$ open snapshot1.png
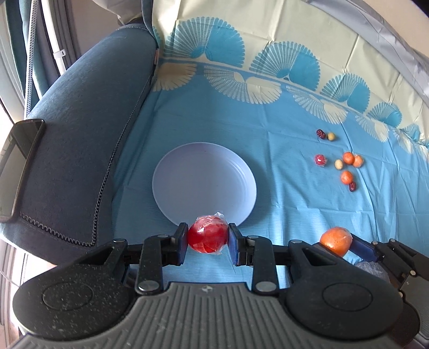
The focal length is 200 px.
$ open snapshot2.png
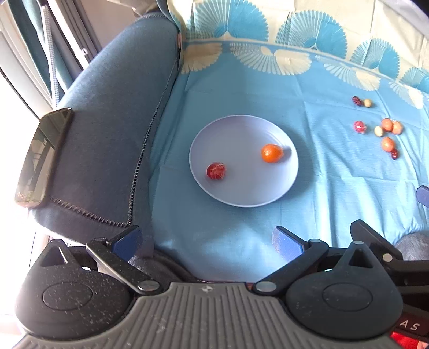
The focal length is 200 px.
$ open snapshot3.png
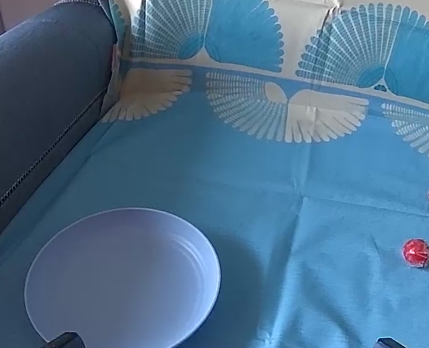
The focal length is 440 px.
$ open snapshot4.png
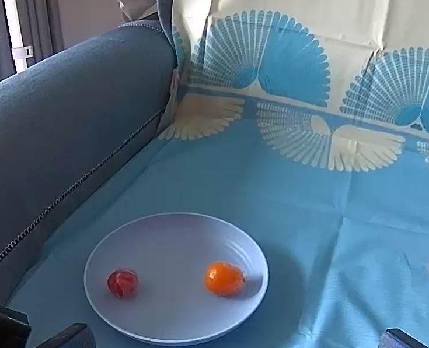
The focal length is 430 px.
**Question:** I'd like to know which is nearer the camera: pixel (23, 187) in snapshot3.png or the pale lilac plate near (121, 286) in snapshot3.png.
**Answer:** pale lilac plate near (121, 286) in snapshot3.png

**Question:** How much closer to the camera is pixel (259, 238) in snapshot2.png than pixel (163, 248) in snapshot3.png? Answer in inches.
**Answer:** 6.2

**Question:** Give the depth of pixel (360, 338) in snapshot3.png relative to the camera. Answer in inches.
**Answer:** 14.5

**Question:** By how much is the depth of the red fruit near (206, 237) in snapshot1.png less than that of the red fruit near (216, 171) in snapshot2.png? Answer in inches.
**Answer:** 7.8

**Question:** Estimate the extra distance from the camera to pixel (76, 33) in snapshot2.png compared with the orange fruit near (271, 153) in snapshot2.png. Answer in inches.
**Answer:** 7.4

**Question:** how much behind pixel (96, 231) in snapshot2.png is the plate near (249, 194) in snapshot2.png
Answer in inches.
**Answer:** 4.3

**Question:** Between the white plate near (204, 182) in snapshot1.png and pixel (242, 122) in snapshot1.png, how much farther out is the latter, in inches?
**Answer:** 4.5

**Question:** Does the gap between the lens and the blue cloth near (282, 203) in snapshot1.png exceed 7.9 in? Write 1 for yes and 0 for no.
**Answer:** 1

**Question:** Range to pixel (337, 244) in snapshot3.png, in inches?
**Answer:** 18.4

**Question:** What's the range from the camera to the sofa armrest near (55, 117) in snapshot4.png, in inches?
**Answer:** 21.3

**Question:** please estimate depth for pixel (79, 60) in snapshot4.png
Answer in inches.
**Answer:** 25.4

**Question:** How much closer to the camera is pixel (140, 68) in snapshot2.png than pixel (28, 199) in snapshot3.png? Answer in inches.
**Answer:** 7.1

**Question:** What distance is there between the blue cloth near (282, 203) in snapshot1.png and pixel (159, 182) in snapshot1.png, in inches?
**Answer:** 9.8

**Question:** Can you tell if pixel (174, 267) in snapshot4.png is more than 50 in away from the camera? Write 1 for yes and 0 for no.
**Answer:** 0

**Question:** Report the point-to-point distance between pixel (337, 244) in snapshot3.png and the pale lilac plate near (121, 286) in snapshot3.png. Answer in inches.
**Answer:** 9.3

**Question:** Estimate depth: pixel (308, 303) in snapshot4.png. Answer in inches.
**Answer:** 17.2

